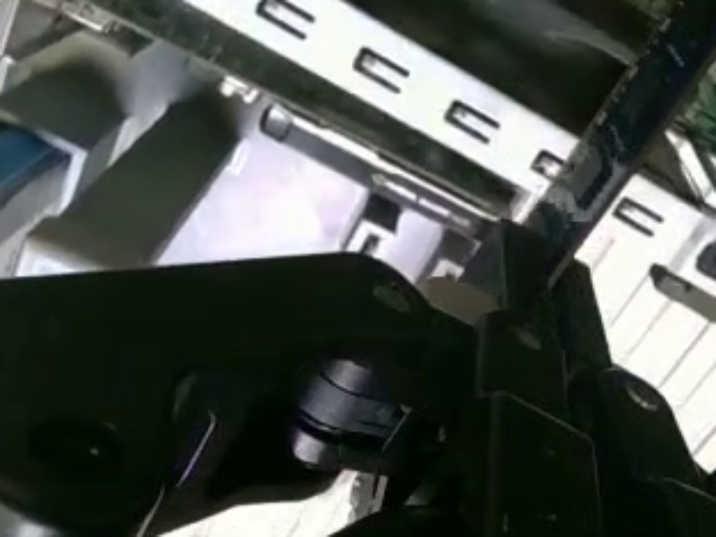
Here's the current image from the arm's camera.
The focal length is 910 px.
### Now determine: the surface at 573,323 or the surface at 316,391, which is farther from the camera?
the surface at 573,323

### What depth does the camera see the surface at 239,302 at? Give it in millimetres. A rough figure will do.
100 mm

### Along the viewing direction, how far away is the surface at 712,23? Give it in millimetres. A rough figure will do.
131 mm

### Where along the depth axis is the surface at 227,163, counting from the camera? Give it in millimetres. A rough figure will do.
385 mm

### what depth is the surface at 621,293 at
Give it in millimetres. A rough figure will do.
399 mm

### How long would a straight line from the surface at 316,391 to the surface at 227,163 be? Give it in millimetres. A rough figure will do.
291 mm

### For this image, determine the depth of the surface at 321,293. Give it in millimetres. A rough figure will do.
107 mm

